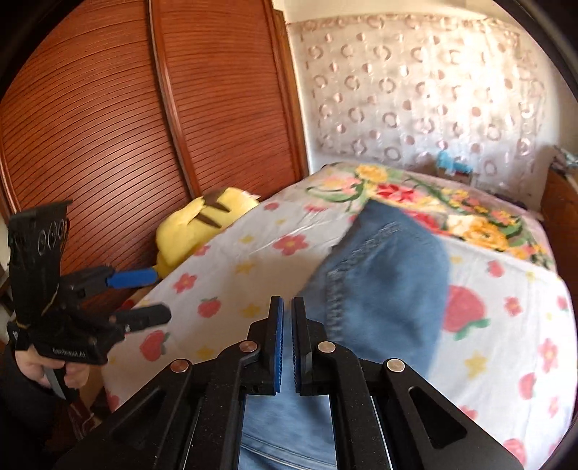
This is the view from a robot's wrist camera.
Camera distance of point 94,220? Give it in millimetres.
554 mm.
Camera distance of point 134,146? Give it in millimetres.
600 mm.
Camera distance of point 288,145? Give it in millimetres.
1210 mm.
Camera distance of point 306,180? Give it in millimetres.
1235 mm.
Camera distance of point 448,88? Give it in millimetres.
1037 mm.
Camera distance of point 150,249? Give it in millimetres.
761 mm.
